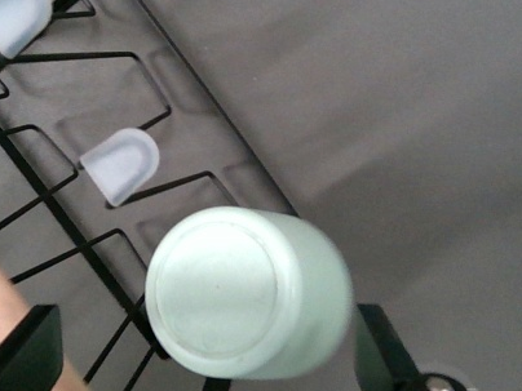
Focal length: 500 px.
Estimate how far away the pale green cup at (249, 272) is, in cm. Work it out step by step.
True span ~ 5.4 cm
Edges: (249, 209), (249, 378)
Apparent span = 378 - 209 = 169 px
Depth = focal length * true span / apparent span = 500 * 5.4 / 169 = 16.0 cm
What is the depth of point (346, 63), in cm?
30.3
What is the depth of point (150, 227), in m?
0.333
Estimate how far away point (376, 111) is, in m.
0.306
